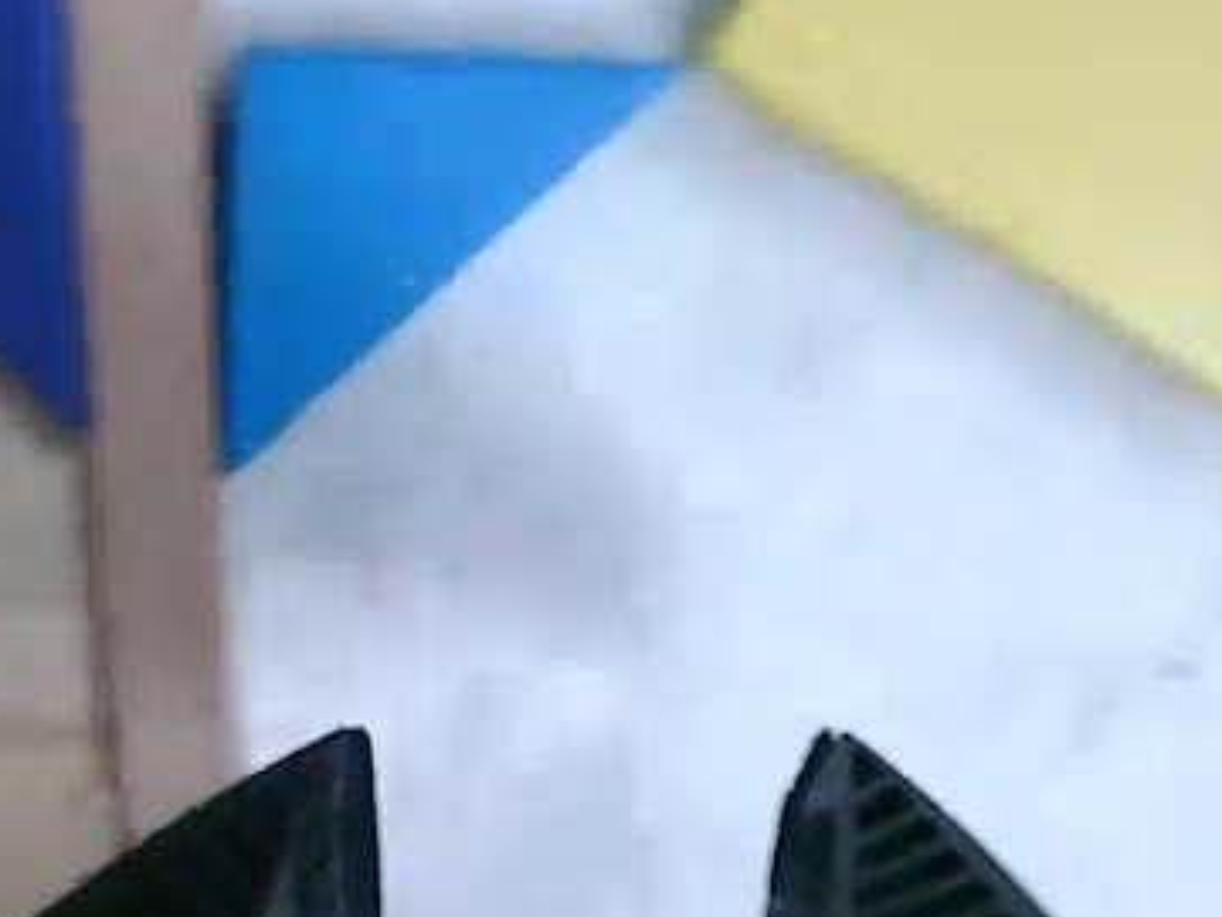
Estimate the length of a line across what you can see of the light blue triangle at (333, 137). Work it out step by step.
Physical span ≈ 2.3 cm
Endpoints: (255, 49), (454, 273)
Span in the image = √((454 − 255)² + (273 − 49)²) = 300 px
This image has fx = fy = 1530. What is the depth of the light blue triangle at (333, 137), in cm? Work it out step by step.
Distance = focal length × physical span / span in the image = 1530 × 2.3 / 300 = 11.7 cm
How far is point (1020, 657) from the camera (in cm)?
14.3
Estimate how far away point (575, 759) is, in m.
0.147
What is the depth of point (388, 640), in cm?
14.3
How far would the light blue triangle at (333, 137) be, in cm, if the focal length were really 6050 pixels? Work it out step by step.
Distance = focal length × physical span / span in the image = 6050 × 2.3 / 300 = 46.4 cm
